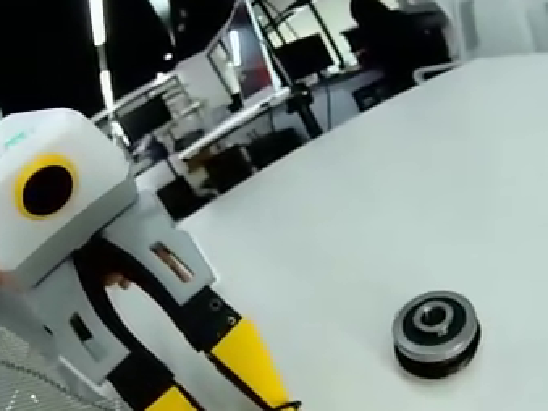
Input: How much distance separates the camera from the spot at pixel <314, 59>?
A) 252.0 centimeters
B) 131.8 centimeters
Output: A
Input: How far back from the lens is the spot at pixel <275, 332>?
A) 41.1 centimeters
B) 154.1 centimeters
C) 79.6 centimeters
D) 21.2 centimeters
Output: D
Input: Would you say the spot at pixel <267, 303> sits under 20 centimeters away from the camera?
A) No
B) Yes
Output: A
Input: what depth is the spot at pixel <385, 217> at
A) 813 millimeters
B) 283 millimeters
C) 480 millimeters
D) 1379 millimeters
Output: B
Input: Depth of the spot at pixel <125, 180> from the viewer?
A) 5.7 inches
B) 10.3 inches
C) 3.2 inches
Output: A
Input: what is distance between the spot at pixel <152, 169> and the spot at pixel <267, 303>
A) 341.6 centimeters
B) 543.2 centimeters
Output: A
